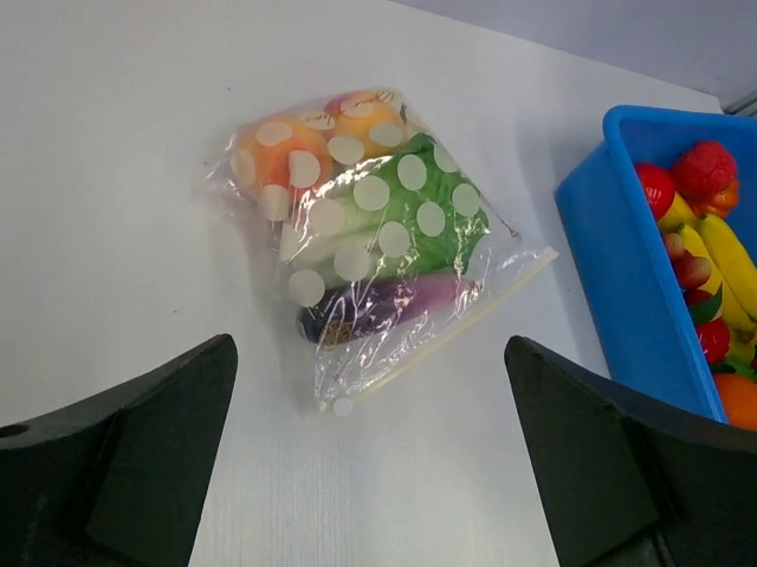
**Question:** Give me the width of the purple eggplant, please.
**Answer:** roughly 4.0 centimeters

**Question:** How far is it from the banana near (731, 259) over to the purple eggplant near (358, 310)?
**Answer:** roughly 51.6 centimeters

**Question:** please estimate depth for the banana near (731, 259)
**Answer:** roughly 58.3 centimeters

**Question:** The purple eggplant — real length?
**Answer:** roughly 15.1 centimeters

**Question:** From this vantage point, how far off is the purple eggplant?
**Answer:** roughly 36.8 centimeters

